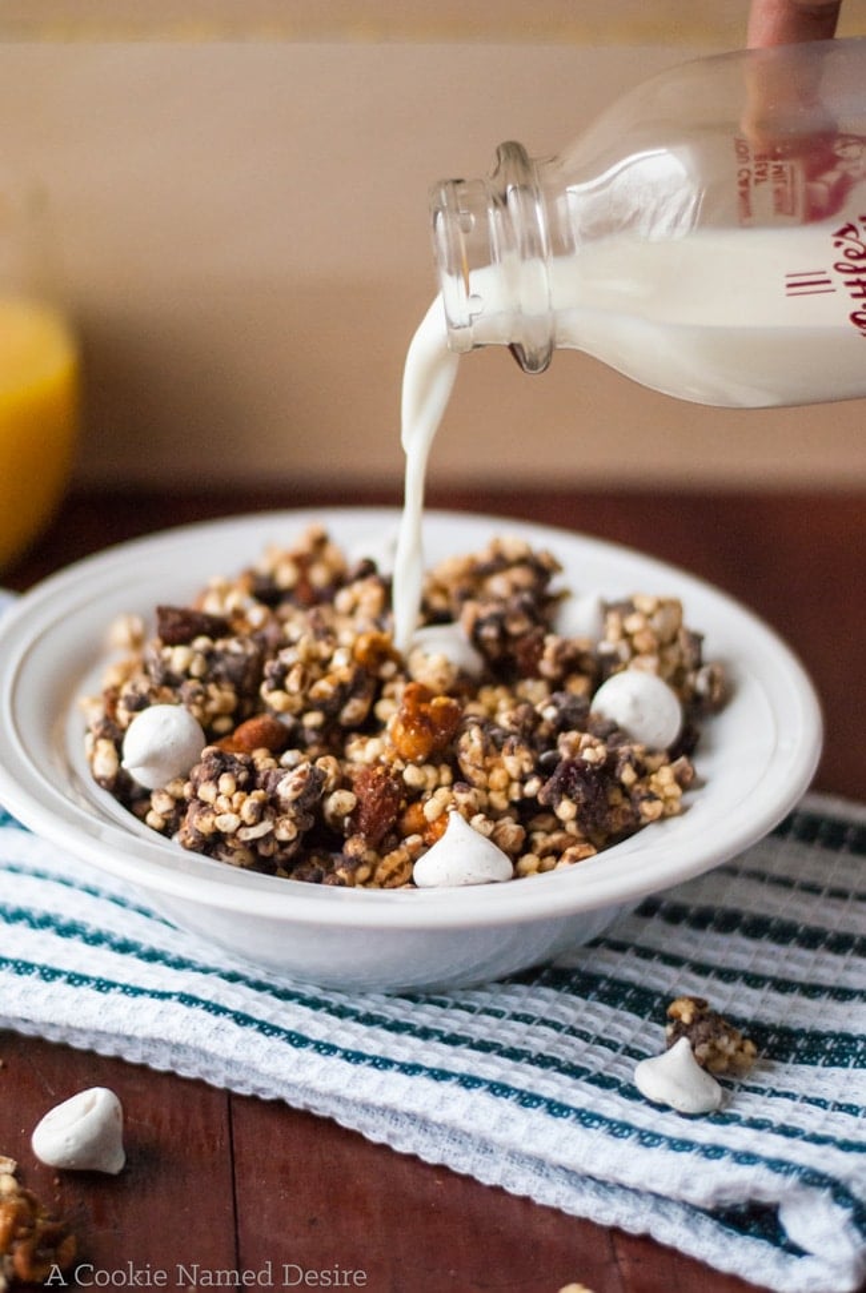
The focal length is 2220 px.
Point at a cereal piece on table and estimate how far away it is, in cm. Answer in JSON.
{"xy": [709, 1036], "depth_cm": 44.0}
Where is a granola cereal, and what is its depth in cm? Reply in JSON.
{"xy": [395, 723], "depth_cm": 47.2}
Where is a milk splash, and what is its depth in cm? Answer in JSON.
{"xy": [417, 449], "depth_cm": 50.2}
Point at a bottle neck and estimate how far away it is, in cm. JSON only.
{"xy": [497, 260], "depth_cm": 46.0}
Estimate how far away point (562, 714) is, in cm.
47.9
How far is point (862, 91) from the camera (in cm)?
46.0
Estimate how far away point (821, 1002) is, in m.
0.463
